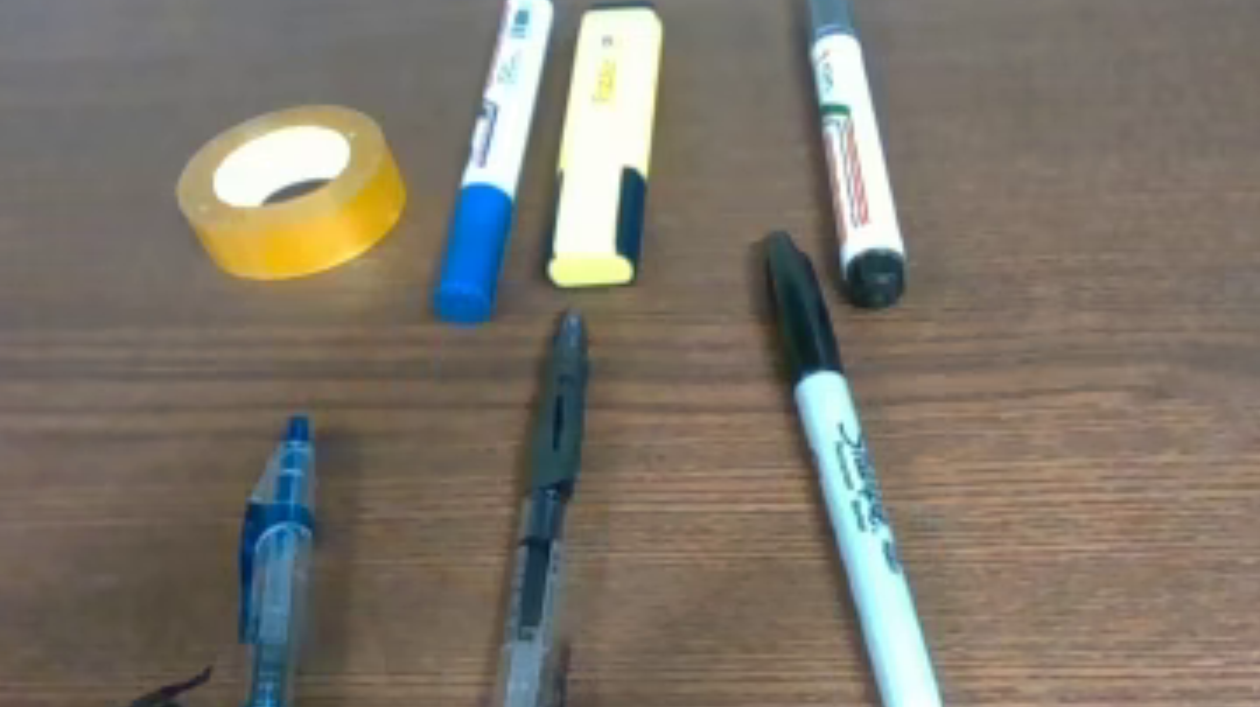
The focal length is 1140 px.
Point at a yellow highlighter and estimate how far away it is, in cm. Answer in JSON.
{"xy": [617, 40], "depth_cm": 34.9}
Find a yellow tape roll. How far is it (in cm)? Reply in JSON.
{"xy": [292, 239], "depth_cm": 30.4}
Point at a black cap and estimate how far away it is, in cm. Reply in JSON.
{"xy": [796, 299], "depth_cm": 28.1}
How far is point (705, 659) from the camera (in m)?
0.231
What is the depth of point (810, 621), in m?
0.235
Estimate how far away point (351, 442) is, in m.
0.273
